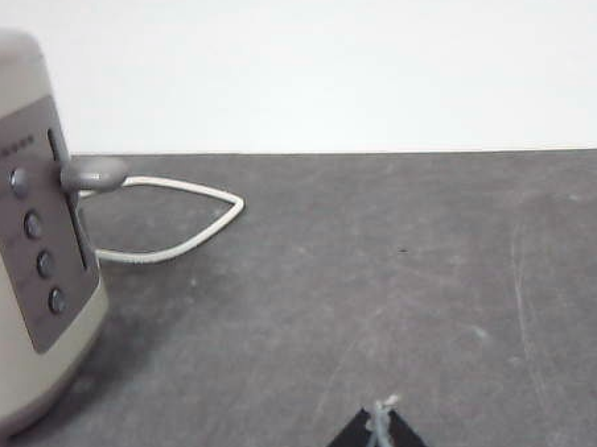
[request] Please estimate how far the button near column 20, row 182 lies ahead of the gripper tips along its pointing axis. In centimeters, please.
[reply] 16.1
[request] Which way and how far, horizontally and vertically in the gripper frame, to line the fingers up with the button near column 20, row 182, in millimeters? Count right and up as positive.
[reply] [-167, 26]
